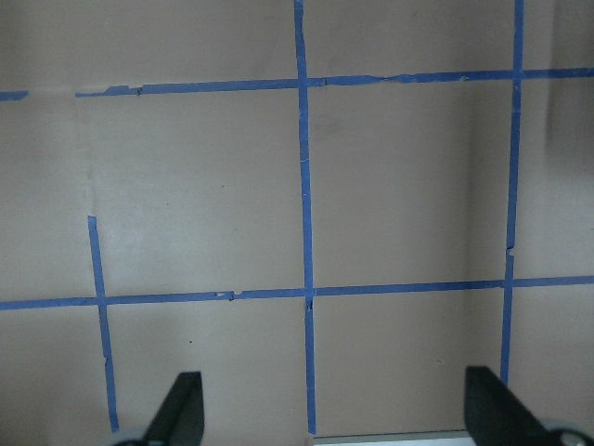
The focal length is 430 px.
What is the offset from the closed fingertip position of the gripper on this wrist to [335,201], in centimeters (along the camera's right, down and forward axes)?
(2.7, -8.2, 33.4)

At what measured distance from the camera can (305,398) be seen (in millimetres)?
533

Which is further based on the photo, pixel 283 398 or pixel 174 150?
pixel 283 398

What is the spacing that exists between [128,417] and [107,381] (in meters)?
0.054

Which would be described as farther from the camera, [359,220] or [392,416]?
[392,416]

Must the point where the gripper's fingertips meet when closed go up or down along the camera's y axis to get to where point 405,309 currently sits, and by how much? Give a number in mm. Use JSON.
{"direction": "down", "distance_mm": 48}

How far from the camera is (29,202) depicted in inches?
19.21

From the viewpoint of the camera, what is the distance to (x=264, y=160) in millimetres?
485

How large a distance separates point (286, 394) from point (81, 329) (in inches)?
10.24

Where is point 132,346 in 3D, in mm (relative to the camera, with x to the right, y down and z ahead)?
(-205, 152, 518)

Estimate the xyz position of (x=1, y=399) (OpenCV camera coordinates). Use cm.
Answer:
(-37.2, 22.1, 52.6)

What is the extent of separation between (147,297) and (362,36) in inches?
15.17

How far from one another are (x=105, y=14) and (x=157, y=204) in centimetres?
21.0

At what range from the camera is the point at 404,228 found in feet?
1.641

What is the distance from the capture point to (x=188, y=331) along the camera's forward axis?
0.516 meters

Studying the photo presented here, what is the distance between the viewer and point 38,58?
463 millimetres

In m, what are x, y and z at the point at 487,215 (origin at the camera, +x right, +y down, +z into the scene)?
(0.216, -0.006, 0.499)

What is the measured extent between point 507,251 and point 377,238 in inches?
6.11

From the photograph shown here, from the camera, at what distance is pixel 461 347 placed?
0.526 metres

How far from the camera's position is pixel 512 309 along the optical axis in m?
0.519

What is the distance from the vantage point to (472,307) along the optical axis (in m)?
0.517

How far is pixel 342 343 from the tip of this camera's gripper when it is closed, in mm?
375

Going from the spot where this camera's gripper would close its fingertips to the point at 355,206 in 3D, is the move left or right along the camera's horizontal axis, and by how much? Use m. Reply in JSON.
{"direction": "right", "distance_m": 0.050}

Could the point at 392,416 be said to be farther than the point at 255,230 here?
Yes
